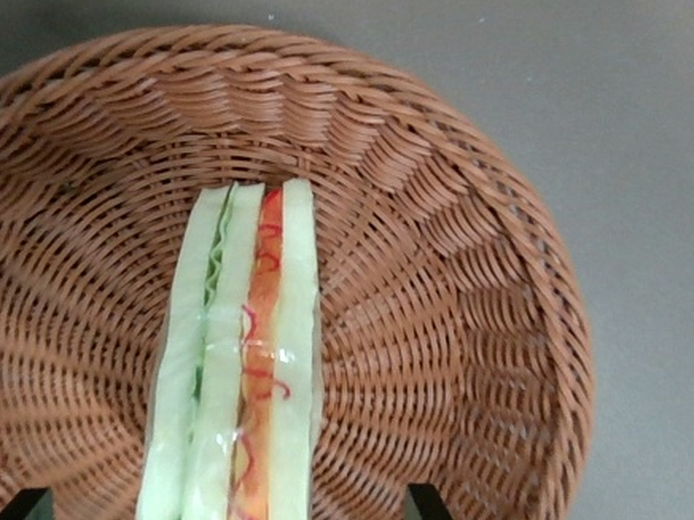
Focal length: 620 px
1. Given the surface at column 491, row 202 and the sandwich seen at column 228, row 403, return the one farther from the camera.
the surface at column 491, row 202
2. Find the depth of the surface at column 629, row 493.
roughly 324 mm
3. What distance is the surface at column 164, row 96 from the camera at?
roughly 228 mm
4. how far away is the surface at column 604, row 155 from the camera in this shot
roughly 287 mm
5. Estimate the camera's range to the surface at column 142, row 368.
roughly 270 mm
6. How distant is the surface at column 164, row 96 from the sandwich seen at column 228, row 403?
roughly 117 mm
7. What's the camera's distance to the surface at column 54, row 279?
roughly 259 mm
